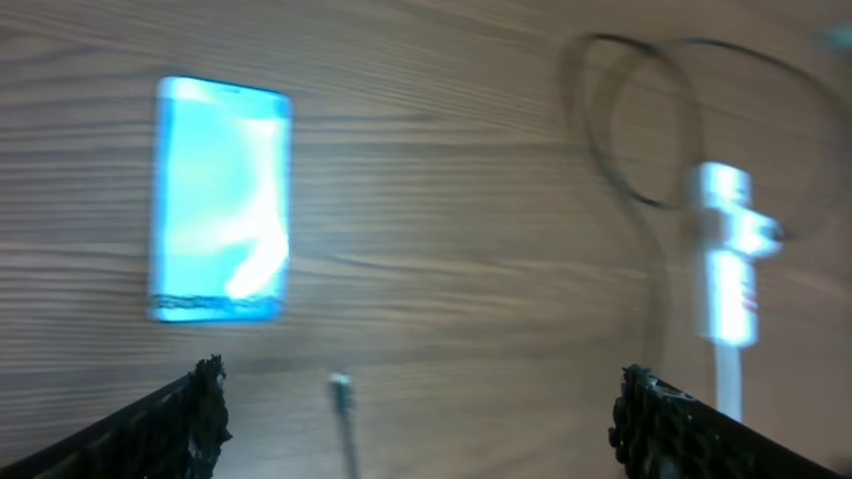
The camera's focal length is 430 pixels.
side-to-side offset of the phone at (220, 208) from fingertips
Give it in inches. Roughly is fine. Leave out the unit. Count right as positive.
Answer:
-5
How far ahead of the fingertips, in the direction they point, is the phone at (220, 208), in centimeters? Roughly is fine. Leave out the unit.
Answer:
19
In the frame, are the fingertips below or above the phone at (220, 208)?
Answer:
below
